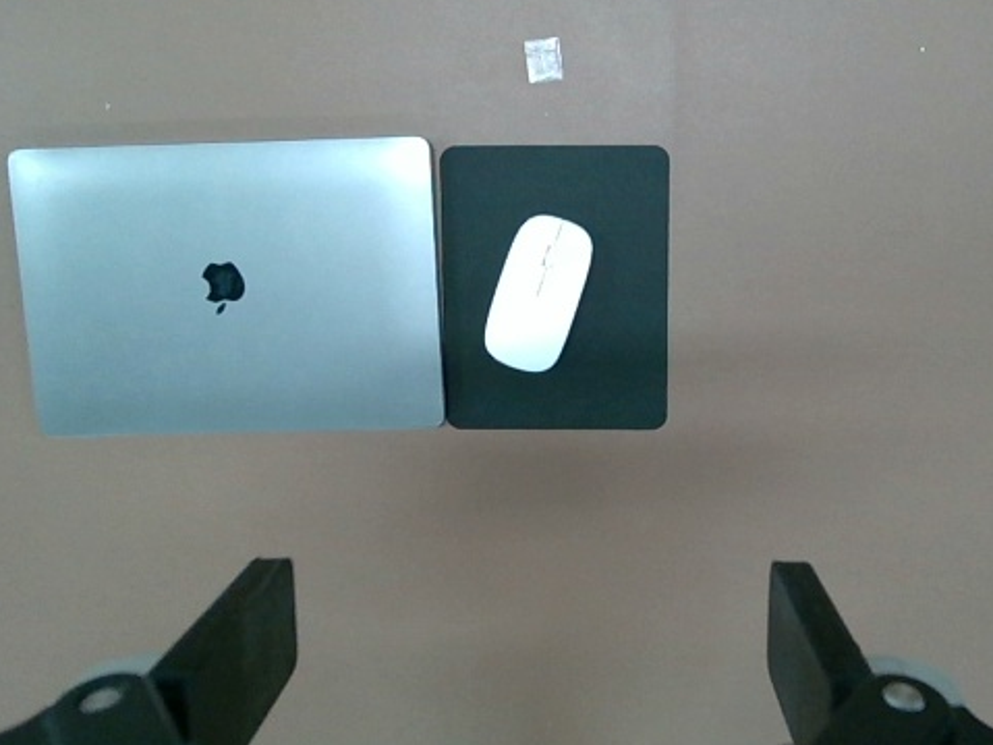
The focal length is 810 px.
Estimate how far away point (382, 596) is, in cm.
61.7
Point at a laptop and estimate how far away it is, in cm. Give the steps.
Location: (216, 287)
Edge pixels: (23, 294), (435, 281)
Size in pixels = sqrt((435 - 23)^2 + (294 - 281)^2) = 412 px
Actual size ≈ 30.3 cm
Distance from the camera = focal length * actual size / size in pixels = 810 * 30.3 / 412 = 59.6 cm
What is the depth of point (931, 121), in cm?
56.5
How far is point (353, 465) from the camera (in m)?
0.604
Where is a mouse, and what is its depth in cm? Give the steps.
Location: (544, 277)
Edge pixels: (513, 368), (563, 218)
Size in pixels = sqrt((563 - 513)^2 + (368 - 218)^2) = 158 px
Actual size ≈ 11.3 cm
Distance from the camera = focal length * actual size / size in pixels = 810 * 11.3 / 158 = 57.9 cm
